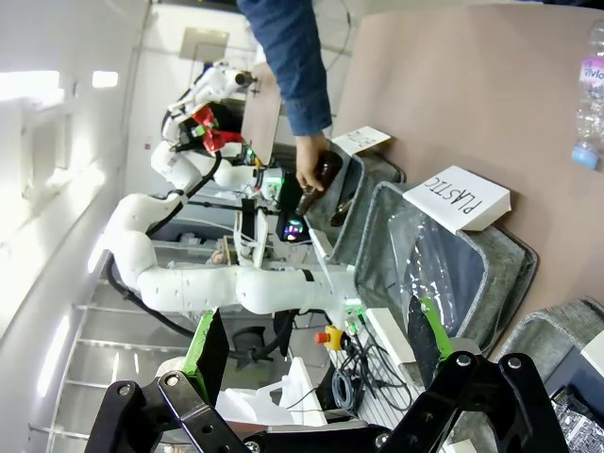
I want to know how far the spot at pixel (x=260, y=142) is from the camera. [centimeters] A rough figure will do. Just the number. -> 204
For the spot at pixel (x=182, y=178) and the spot at pixel (x=399, y=33), whose distance to the camera is larger? -> spot at pixel (x=182, y=178)
Depth to the spot at pixel (x=514, y=59), please. [centimeters] A rough figure will do. Just the number. -> 39
Find the depth of the spot at pixel (x=572, y=200). [centimeters] A rough figure will do. Just the number. -> 31
Depth estimate for the spot at pixel (x=33, y=253), please. [centimeters] A rough figure will do. Just the number. -> 212
How far away from the viewer does the spot at pixel (x=138, y=345) sit, in centimeters? A rough figure will do. Just the number. -> 299
what's the real distance the spot at pixel (x=260, y=142) to the spot at pixel (x=33, y=253)
[centimeters] A rough figure will do. Just the number. -> 198
